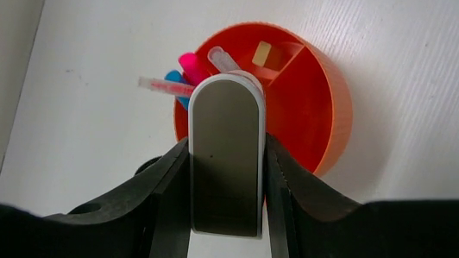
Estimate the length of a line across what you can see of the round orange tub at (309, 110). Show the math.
Physical size ~ 14.1 cm
Edges: (229, 26), (346, 144)
Size in pixels = sqrt((346 - 229)**2 + (144 - 26)**2) = 166 px
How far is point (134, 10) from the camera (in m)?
0.48
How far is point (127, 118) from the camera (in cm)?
47.4
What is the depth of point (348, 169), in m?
0.33
